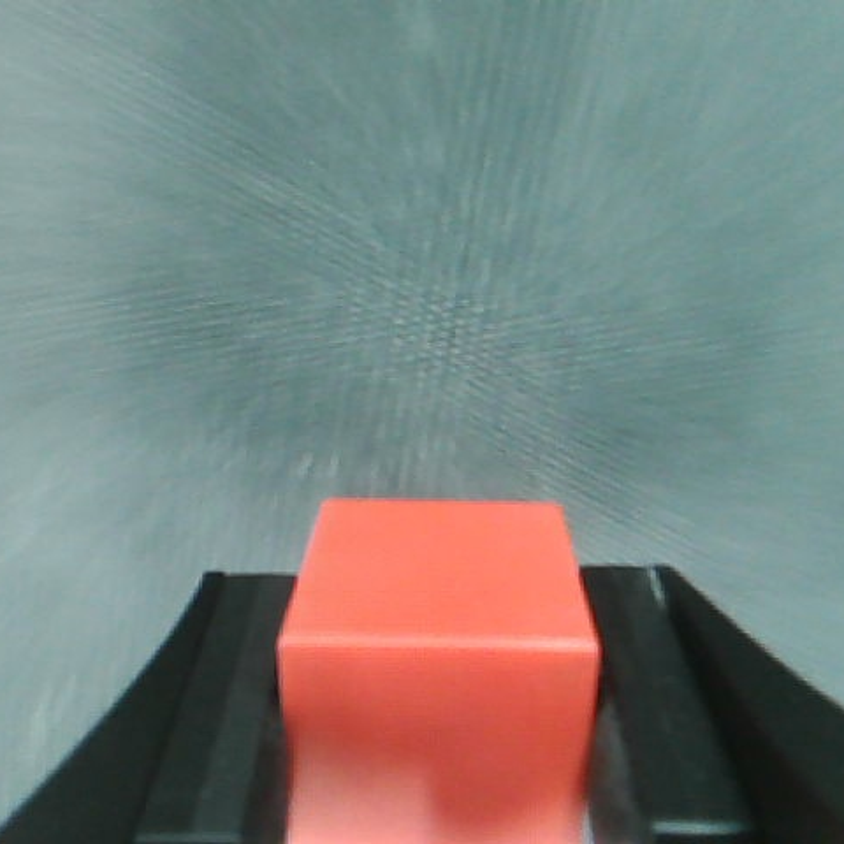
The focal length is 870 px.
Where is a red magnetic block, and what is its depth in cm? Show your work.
Position in the image: (440, 642)
Edge pixels: (280, 671), (596, 671)
Size in the image = 596 − 280 = 316 px
True size ≈ 3.2 cm
Distance = focal length × true size / size in the image = 870 × 3.2 / 316 = 8.8 cm
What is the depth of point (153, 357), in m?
0.13
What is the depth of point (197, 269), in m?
0.13
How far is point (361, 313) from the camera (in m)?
0.13
